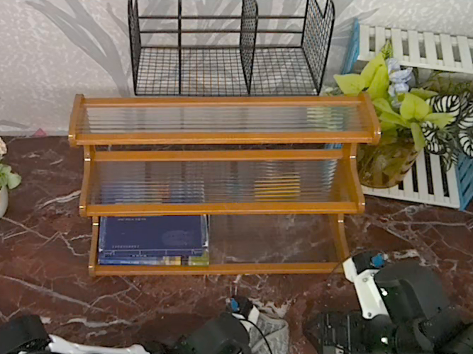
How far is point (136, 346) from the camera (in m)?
0.637
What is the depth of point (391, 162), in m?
1.123
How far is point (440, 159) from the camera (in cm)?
91.5
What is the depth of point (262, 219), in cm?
108.7
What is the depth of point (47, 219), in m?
1.085
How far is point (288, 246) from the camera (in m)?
1.039
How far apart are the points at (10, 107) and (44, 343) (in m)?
0.834
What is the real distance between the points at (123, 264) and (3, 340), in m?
0.500
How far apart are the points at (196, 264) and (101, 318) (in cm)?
19.7
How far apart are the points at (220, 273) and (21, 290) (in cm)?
37.5
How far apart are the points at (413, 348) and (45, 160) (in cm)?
86.5
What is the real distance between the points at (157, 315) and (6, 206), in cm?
39.7
